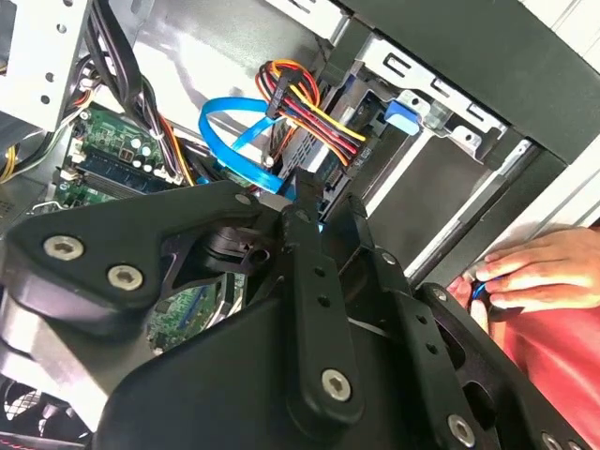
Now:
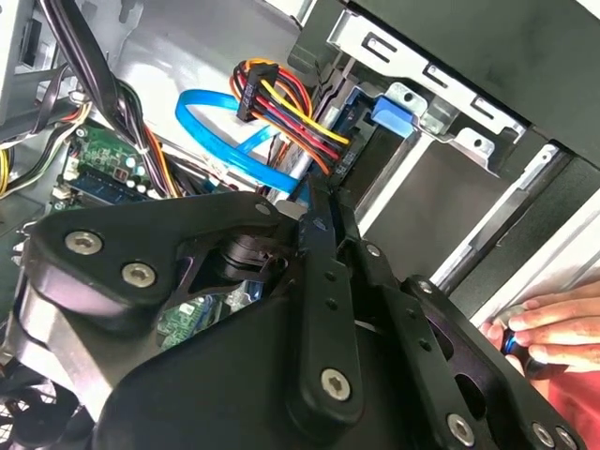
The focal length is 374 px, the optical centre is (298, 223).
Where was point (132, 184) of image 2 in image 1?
[138, 164]
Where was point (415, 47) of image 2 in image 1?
[426, 65]
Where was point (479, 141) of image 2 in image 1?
[469, 136]
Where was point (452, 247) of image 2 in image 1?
[444, 222]
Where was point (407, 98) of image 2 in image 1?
[414, 103]
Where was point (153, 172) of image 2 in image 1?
[167, 156]
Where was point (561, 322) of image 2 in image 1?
[518, 269]
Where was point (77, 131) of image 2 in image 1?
[81, 114]
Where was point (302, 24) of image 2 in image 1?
[334, 45]
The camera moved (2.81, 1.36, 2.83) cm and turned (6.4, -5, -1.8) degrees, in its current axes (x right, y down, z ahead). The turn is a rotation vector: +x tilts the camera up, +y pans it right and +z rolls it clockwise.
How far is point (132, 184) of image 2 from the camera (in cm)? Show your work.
Match in image 1: (138, 164)
Lens distortion: small
Corrected for the turn = (138, 164) rotated by (-6.4, 5, 1.8) degrees = (178, 203)
Parallax in x = 178 - 132 = 46 px
Pixels from centre = 178 - 298 = -120 px
Depth = (focal length * move right - pixels from centre * move ahead) / parallax = (374 * 2.81 - (-120) * 2.83) / 46 = (1050.94 - (-339.6)) / 46 = 1390.54 / 46 = 30.2 cm
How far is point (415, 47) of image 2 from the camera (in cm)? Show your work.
Match in image 1: (426, 65)
Lens distortion: small
Corrected for the turn = (426, 65) rotated by (-6.4, 5, 1.8) degrees = (462, 112)
Parallax in y = 112 - 47 = 65 px
Pixels from centre = 112 - 223 = -111 px
Depth = (focal length * move down - pixels from centre * move ahead) / parallax = (374 * 1.36 - (-111) * 2.83) / 65 = (508.64 - (-314.13)) / 65 = 822.77 / 65 = 12.7 cm
